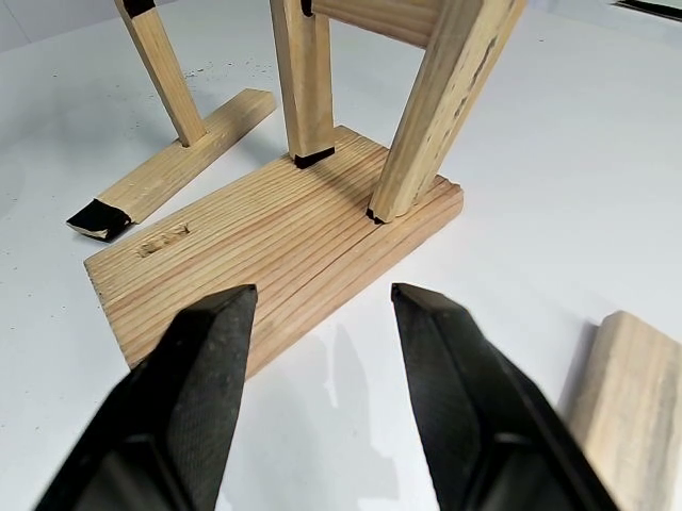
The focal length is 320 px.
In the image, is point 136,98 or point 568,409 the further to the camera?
point 136,98

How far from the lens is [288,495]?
148mm

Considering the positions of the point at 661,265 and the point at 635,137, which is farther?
the point at 635,137

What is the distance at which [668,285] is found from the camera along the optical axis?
19.3 centimetres

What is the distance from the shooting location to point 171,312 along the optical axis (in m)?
0.181

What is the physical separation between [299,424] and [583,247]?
8.33 inches

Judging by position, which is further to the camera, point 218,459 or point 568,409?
point 568,409

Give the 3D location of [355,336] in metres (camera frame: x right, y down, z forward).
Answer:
(0.012, 0.038, 0.193)

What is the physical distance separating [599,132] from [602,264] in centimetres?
15.6

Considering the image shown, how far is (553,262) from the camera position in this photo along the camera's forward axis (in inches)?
8.29

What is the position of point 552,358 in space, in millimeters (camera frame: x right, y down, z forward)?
(117, 45, 175)

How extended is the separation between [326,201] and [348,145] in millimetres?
71

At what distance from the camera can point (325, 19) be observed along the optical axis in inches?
7.65

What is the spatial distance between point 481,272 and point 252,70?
0.392 meters

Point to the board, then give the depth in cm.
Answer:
[265, 241], 20.8 cm

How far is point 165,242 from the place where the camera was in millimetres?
220

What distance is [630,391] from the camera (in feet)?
0.476

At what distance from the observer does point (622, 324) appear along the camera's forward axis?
164 mm
